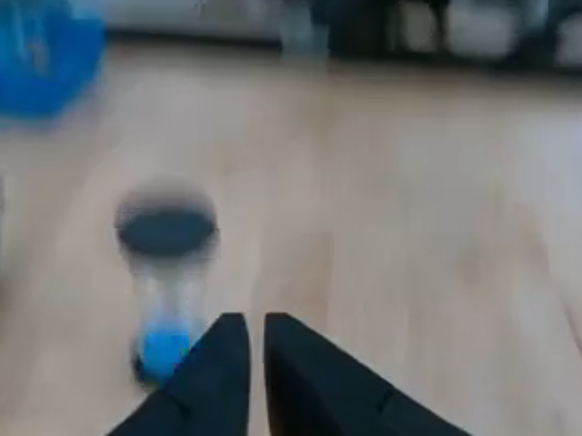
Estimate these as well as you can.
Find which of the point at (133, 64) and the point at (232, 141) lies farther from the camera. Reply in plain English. Looking at the point at (133, 64) and the point at (232, 141), the one further back is the point at (133, 64).
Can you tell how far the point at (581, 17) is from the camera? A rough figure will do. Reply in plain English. In camera coordinates, the point at (581, 17) has a depth of 0.62 m.
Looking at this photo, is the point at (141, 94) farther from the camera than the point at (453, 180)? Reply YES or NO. YES
